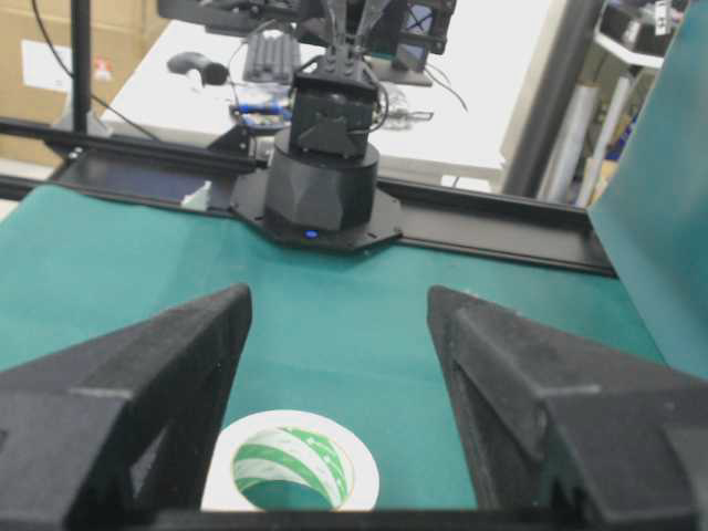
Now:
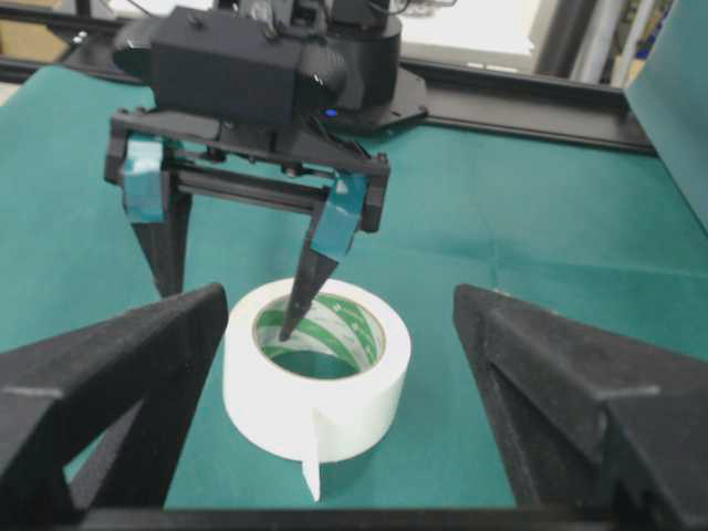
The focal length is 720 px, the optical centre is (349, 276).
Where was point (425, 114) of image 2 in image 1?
[399, 235]
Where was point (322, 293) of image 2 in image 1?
[296, 427]
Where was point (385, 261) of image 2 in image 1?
[358, 387]
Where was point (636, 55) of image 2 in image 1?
[606, 158]
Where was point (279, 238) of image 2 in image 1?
[258, 363]
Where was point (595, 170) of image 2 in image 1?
[559, 293]
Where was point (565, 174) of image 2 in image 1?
[531, 296]
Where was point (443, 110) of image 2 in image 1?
[416, 231]
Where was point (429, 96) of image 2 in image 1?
[404, 217]
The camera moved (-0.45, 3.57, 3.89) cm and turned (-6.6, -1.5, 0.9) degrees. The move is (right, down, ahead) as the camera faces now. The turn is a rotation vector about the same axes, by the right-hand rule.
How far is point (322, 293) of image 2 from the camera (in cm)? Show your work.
Same point in image 1: (296, 427)
Lens distortion: small
With the camera's turn undone = (296, 427) rotated by (6.6, 1.5, -0.9) degrees = (317, 343)
Parallax in y = 343 - 293 = 50 px
Pixels from centre = 343 - 276 = 67 px
Depth = (focal length * move down - pixels from centre * move ahead) / parallax = (720 * 3.57 - 67 * 3.89) / 50 = (2570.4 - 260.63) / 50 = 2309.77 / 50 = 46.2 cm
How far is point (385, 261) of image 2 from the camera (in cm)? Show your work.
Same point in image 1: (358, 387)
Lens distortion: small
With the camera's turn undone = (358, 387) rotated by (6.6, 1.5, -0.9) degrees = (378, 303)
Parallax in y = 303 - 261 = 42 px
Pixels from centre = 303 - 276 = 27 px
Depth = (focal length * move down - pixels from centre * move ahead) / parallax = (720 * 3.57 - 27 * 3.89) / 42 = (2570.4 - 105.03) / 42 = 2465.37 / 42 = 58.7 cm
